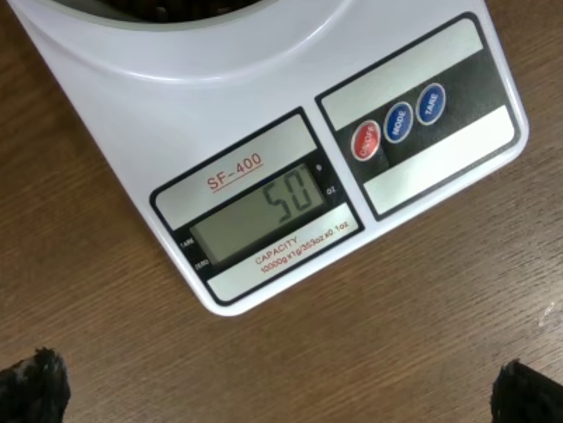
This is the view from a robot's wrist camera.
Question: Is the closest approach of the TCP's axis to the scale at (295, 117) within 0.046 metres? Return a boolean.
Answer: True

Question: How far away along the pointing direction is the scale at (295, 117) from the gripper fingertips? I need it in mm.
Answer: About 102 millimetres, forward only.

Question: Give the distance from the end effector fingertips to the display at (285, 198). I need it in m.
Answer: 0.096 metres in a straight line.

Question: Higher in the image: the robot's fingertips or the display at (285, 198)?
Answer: The display at (285, 198) is higher in the image.

